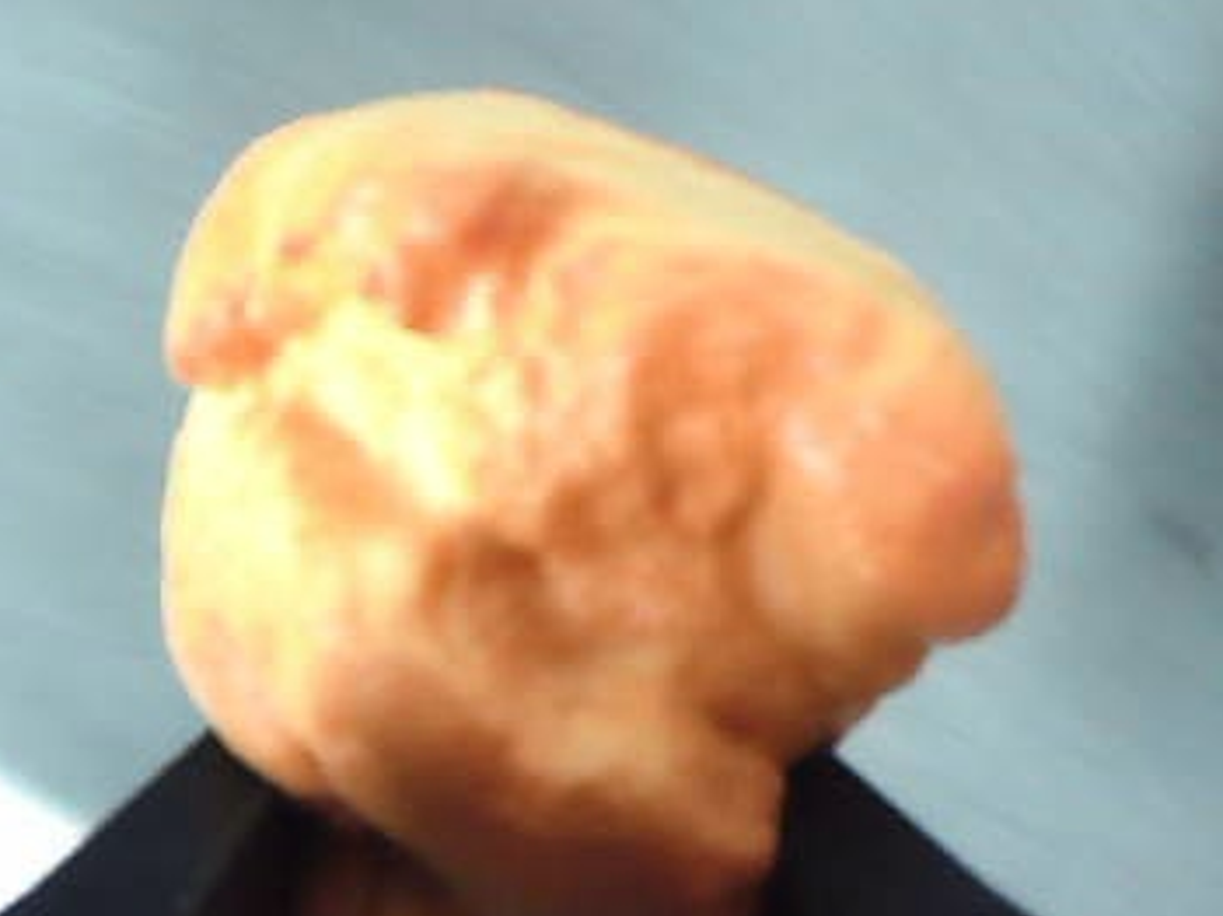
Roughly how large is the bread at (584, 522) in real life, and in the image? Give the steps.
Physical size ≈ 4.6 cm
Opposite edges: (180, 255), (865, 708)
Size in pixels = √((865 - 180)² + (708 - 255)²) = 821 px
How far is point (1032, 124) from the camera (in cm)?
27.1
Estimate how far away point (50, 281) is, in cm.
35.4
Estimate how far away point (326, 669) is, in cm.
7.9
